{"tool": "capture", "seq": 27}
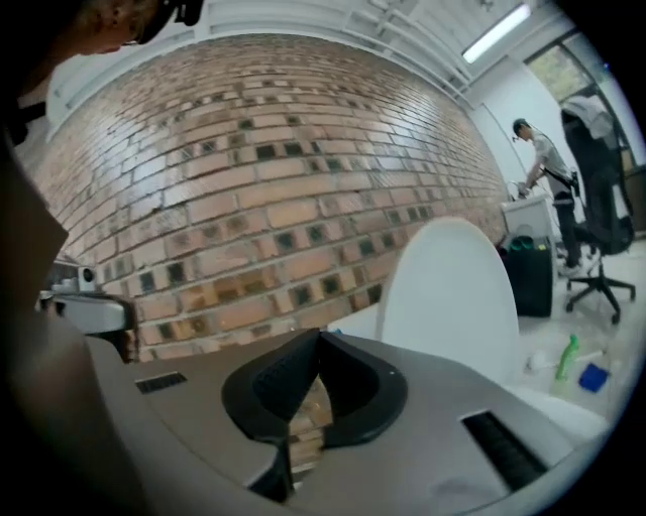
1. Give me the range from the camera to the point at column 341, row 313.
35.3 cm
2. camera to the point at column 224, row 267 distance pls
29.6 cm
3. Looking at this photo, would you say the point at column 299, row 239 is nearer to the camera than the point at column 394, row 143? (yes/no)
Yes
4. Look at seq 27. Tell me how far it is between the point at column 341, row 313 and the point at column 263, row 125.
55.8 cm
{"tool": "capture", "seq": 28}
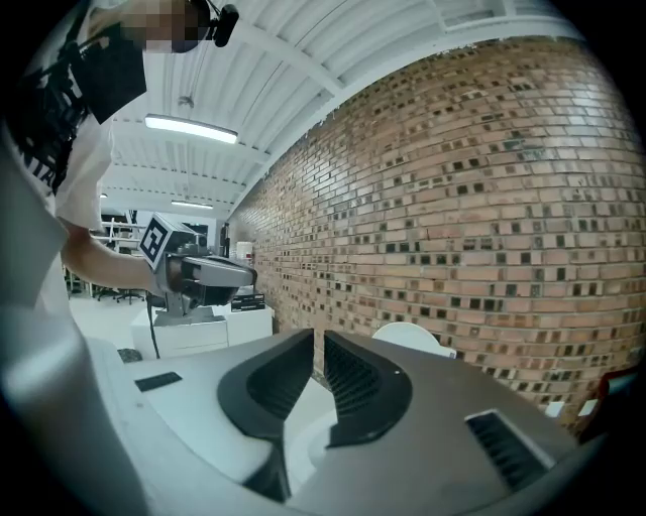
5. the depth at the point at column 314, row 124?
133.4 cm
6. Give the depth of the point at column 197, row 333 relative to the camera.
107.4 cm
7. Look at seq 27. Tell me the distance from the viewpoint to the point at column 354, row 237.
38.0 cm
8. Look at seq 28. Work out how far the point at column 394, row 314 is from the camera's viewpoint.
71.4 cm
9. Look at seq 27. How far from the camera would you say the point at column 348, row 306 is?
35.9 cm
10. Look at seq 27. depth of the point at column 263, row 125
34.5 cm
